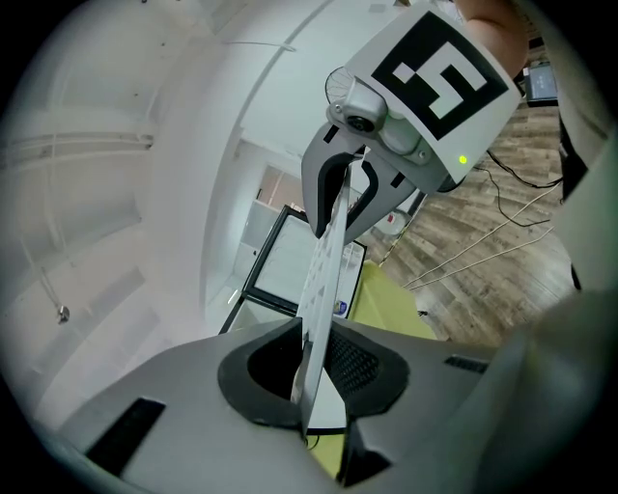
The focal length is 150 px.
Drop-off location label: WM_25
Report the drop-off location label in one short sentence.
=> The drop-off location label is WM_25.
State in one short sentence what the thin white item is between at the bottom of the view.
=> The thin white item is between the black-padded jaws of the near gripper.
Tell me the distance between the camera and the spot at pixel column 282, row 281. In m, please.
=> About 0.56 m
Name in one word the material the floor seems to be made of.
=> Wood
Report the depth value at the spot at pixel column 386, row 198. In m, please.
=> About 0.11 m
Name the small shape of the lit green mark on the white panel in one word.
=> Dot
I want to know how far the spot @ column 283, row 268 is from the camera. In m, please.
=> About 0.58 m
